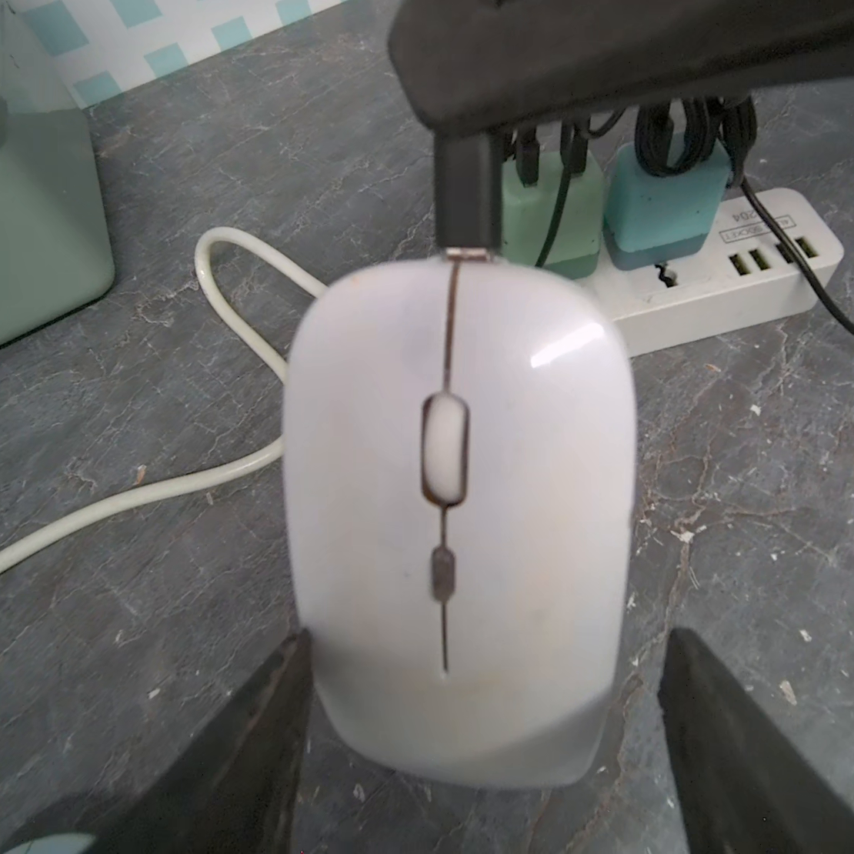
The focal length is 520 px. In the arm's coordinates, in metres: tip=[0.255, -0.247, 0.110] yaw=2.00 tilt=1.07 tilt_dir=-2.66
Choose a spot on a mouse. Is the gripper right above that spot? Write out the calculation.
Mouse: at (458, 406)
Where the gripper would land: (483, 669)
Offset right in the picture ≈ 0.000 m
Offset up in the picture ≈ 0.027 m
Picture right, in the arm's axes = (cos(yaw), sin(yaw)) = (cos(2.00), sin(2.00)) = (-0.416, 0.909)
Picture up, in the arm's axes = (-sin(yaw), cos(yaw)) = (-0.909, -0.416)
Move = offset right × picture right + offset up × picture up = 0.000 × (-0.416, 0.909) + 0.027 × (-0.909, -0.416) = (-0.025, -0.011) m
New position = tip + move = (0.255, -0.247) + (-0.025, -0.011) = (0.230, -0.258) m
Distance to move = √((-0.025)² + (-0.011)²) = 0.027 m
Lined up (within 0.02 m)? 0.027 ≥ 0.02, so no
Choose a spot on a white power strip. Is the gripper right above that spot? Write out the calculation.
White power strip: at (735, 288)
Where the gripper would land: (483, 669)
Offset right in the picture ≈ 0.101 m
Offset up in the picture ≈ 0.142 m
Picture right, in the arm's axes = (cos(yaw), sin(yaw)) = (cos(2.00), sin(2.00)) = (-0.416, 0.909)
Picture up, in the arm's axes = (-sin(yaw), cos(yaw)) = (-0.909, -0.416)
Move = offset right × picture right + offset up × picture up = 0.101 × (-0.416, 0.909) + 0.142 × (-0.909, -0.416) = (-0.171, 0.033) m
New position = tip + move = (0.255, -0.247) + (-0.171, 0.033) = (0.084, -0.214) m
Distance to move = √((-0.171)² + 0.033²) = 0.174 m
Lined up (within 0.02 m)? 0.174 ≥ 0.02, so no
